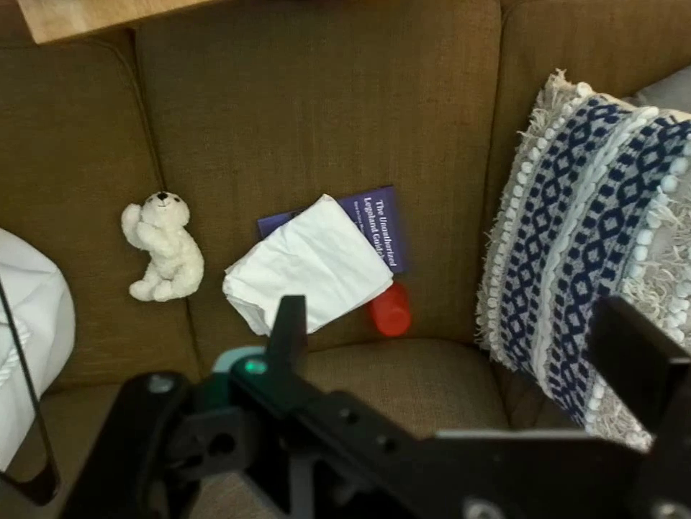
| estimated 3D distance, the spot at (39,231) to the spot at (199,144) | 296 mm |
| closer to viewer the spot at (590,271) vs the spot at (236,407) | the spot at (236,407) |
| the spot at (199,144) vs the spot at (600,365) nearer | the spot at (600,365) |
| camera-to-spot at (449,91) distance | 807 mm |
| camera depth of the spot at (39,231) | 842 mm |
